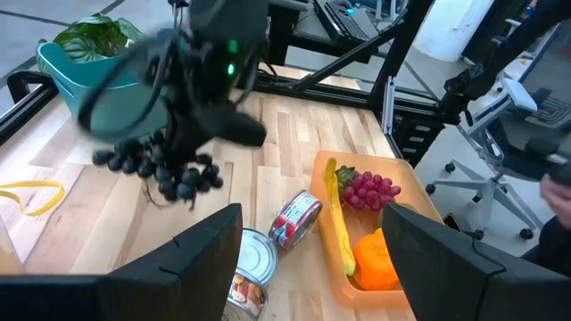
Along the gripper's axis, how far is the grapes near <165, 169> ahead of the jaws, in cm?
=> 21.7 centimeters.
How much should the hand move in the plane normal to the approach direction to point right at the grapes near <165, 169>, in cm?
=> Left 15.4 centimeters, down 6.7 centimeters.
